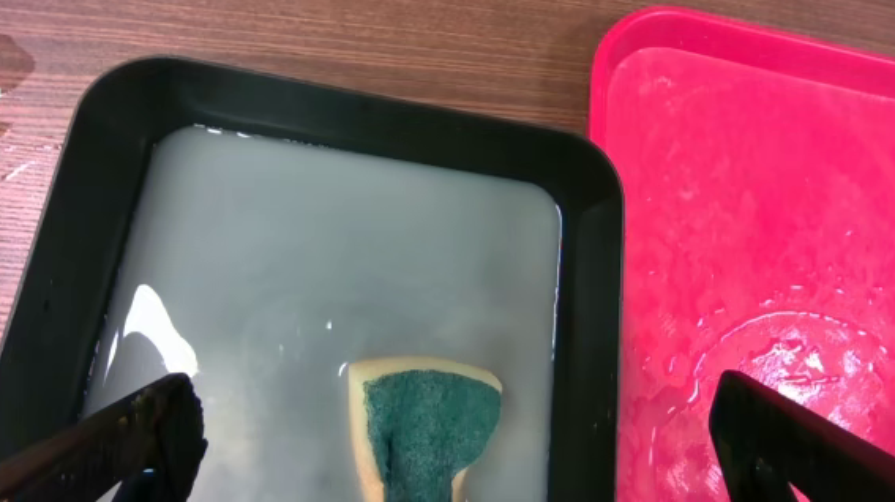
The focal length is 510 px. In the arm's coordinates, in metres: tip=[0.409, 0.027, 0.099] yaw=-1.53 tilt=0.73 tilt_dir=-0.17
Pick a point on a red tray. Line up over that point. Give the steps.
Red tray: pixel (786, 204)
Spot straight below the gripper: (411, 379)
Offset right in the image ≈ 0.186 m
Offset up in the image ≈ 0.081 m
Image right, in the arm's axes = (cos(yaw), sin(yaw)) = (cos(-1.53), sin(-1.53)) = (0.041, -0.999)
Image up, in the arm's axes = (-sin(yaw), cos(yaw)) = (0.999, 0.041)
Move = offset right · image right + offset up · image up = 0.186 · (0.041, -0.999) + 0.081 · (0.999, 0.041) = (0.089, -0.182) m
Goal = tip + move = (0.409, 0.027) + (0.089, -0.182) = (0.498, -0.155) m
Length of the move = √(0.089² + (-0.182)²) = 0.203 m
Lined up to begin with (within 0.02 m)? 0.203 ≥ 0.02, so no
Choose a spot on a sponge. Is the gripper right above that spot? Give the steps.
Sponge: pixel (456, 417)
Spot straight below the gripper: (411, 379)
Offset right in the image ≈ 0.016 m
Offset up in the image ≈ -0.012 m
Image right, in the arm's axes = (cos(yaw), sin(yaw)) = (cos(-1.53), sin(-1.53)) = (0.041, -0.999)
Image up, in the arm's axes = (-sin(yaw), cos(yaw)) = (0.999, 0.041)
Move = offset right · image right + offset up · image up = 0.016 · (0.041, -0.999) + (-0.012) · (0.999, 0.041) = (-0.011, -0.016) m
Goal = tip + move = (0.409, 0.027) + (-0.011, -0.016) = (0.398, 0.011) m
Length of the move = √((-0.011)² + (-0.016)²) = 0.019 m
Lined up (within 0.02 m)? 0.019 < 0.02, so yes
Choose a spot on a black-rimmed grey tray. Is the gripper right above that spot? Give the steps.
Black-rimmed grey tray: pixel (592, 297)
Spot straight below the gripper: (411, 379)
Offset right in the image ≈ 0.069 m
Offset up in the image ≈ 0.030 m
Image right, in the arm's axes = (cos(yaw), sin(yaw)) = (cos(-1.53), sin(-1.53)) = (0.041, -0.999)
Image up, in the arm's axes = (-sin(yaw), cos(yaw)) = (0.999, 0.041)
Move = offset right · image right + offset up · image up = 0.069 · (0.041, -0.999) + 0.030 · (0.999, 0.041) = (0.033, -0.068) m
Goal = tip + move = (0.409, 0.027) + (0.033, -0.068) = (0.442, -0.041) m
Length of the move = √(0.033² + (-0.068)²) = 0.076 m
Lined up (within 0.02 m)? 0.076 ≥ 0.02, so no
